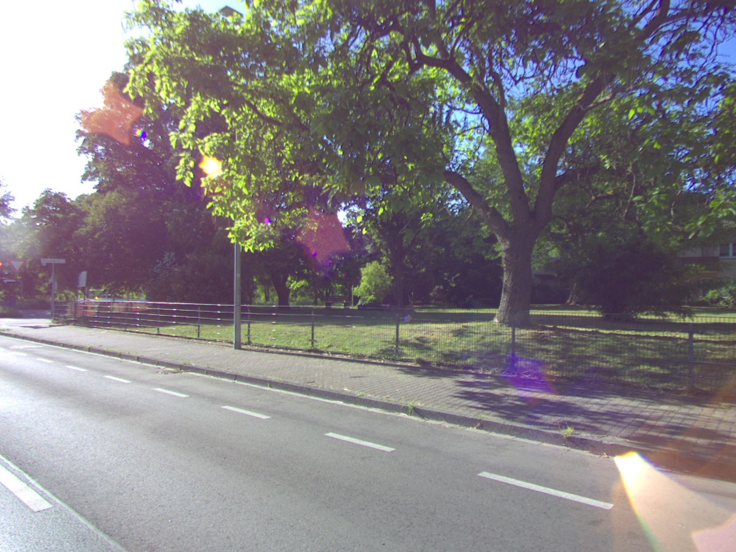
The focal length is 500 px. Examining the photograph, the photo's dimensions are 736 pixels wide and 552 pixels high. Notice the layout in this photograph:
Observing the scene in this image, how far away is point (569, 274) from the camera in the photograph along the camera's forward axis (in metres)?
18.5

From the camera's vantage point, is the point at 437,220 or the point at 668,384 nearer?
the point at 668,384

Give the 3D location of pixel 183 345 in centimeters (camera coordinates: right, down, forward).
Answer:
(-555, 202, 1500)

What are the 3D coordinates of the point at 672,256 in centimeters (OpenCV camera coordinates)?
(967, -60, 1609)

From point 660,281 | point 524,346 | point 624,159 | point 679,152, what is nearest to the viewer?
point 679,152

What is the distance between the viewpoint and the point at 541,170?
44.4 feet

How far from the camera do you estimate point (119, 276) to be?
2389 centimetres

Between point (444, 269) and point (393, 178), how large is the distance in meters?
27.5

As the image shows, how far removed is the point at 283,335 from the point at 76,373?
19.4ft

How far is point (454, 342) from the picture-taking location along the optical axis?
11.3 meters

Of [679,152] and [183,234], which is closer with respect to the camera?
[679,152]

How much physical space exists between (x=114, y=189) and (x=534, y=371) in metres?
26.7

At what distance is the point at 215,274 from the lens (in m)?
21.0

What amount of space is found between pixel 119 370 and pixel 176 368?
1.29m

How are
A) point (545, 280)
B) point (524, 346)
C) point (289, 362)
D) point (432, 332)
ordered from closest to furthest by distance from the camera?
1. point (524, 346)
2. point (289, 362)
3. point (432, 332)
4. point (545, 280)

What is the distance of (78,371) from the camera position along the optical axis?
34.5ft

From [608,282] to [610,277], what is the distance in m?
0.36

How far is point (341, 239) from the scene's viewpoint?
1110 inches

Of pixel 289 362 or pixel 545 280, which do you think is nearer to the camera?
pixel 289 362

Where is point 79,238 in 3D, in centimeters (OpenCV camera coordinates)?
(-1395, -177, 2403)

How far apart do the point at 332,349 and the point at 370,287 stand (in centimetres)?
1910

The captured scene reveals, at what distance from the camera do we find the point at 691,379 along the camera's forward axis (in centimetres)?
724

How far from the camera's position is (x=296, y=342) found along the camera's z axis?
528 inches
